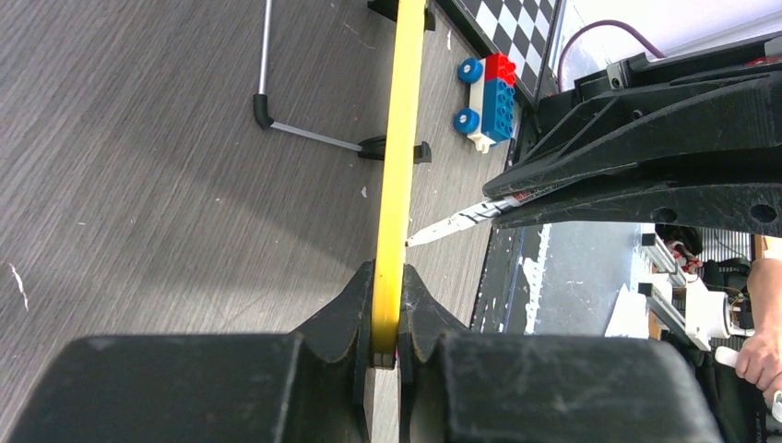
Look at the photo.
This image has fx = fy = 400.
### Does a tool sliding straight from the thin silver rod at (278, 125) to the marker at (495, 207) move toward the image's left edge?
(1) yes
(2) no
2

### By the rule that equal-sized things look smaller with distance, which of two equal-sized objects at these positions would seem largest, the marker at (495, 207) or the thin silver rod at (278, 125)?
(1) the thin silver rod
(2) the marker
2

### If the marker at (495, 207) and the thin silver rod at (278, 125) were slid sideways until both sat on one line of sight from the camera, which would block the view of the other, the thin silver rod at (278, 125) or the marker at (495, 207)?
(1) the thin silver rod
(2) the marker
2

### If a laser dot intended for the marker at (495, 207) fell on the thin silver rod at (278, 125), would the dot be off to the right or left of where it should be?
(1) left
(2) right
1

